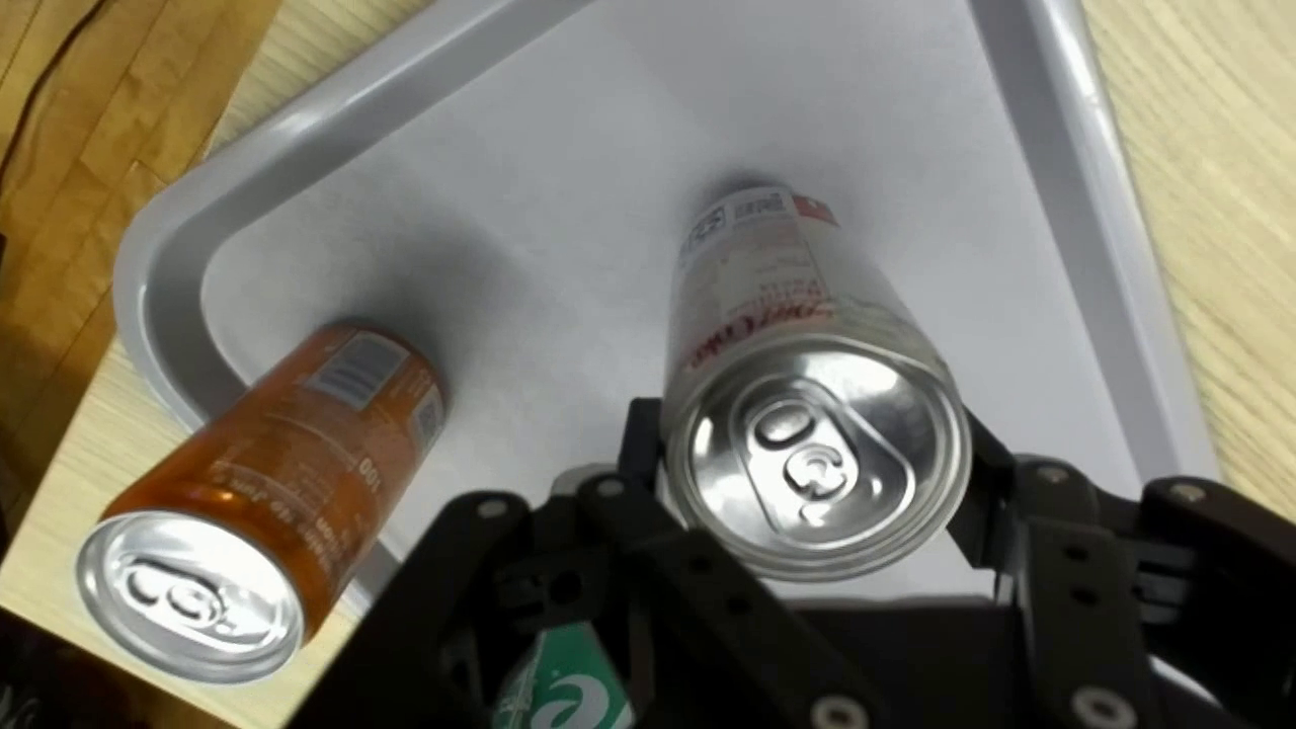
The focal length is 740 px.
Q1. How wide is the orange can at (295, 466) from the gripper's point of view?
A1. Around 0.054m across.

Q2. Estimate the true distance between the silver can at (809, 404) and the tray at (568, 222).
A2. It comes to 0.126m.

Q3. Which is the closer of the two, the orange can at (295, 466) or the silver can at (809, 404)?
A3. The silver can is nearer the lens.

